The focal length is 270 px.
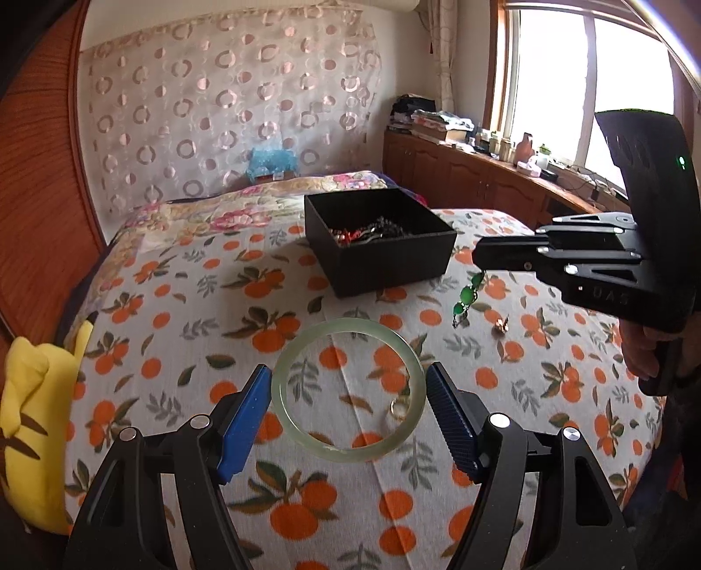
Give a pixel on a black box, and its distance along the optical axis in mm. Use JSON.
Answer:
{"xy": [381, 263], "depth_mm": 239}

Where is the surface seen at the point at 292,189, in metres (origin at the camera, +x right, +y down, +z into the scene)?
(-0.293, -0.548, 1.260)

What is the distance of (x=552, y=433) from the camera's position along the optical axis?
0.486 feet

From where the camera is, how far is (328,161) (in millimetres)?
1971

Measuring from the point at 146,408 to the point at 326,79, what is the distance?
7.238 feet

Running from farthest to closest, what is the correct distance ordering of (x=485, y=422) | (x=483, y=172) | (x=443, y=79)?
(x=443, y=79)
(x=483, y=172)
(x=485, y=422)

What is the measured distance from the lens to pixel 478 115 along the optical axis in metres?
1.520

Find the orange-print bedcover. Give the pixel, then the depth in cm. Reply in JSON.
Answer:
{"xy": [307, 518], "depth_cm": 11.4}

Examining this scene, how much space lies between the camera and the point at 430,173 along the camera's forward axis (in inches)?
67.26

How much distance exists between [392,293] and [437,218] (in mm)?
100

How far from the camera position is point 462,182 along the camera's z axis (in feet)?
4.858

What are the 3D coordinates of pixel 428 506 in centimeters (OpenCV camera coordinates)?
(4.6, 12.4, 12.1)

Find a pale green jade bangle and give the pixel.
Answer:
(351, 327)

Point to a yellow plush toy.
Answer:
(31, 417)

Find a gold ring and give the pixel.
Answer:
(398, 408)

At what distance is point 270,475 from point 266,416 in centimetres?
4.1

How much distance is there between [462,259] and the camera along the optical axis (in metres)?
0.317

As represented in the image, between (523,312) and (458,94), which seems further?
(458,94)

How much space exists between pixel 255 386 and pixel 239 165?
208.9cm

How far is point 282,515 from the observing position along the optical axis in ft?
0.372

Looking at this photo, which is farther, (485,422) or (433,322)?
(433,322)

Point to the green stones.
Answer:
(467, 298)

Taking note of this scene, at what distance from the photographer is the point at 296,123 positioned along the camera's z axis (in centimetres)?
170.7
